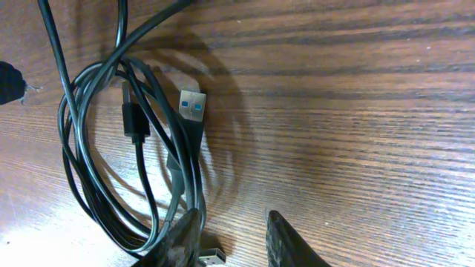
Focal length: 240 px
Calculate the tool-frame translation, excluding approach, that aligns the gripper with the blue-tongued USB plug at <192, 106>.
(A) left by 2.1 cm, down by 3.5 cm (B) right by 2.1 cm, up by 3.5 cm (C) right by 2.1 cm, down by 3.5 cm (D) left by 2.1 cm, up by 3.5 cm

(D) left by 2.1 cm, up by 3.5 cm

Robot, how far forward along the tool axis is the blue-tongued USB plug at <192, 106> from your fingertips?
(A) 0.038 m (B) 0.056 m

(A) 0.038 m

